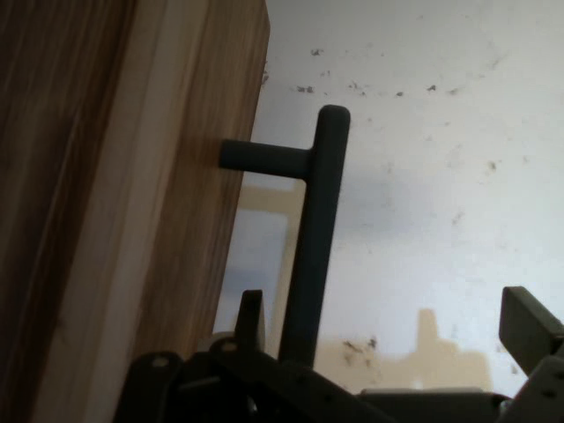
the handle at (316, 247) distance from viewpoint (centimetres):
22
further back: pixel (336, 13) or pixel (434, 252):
pixel (336, 13)
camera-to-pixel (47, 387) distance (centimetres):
17
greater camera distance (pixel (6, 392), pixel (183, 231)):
pixel (183, 231)
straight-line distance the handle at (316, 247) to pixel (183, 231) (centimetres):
5
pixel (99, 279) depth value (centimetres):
18
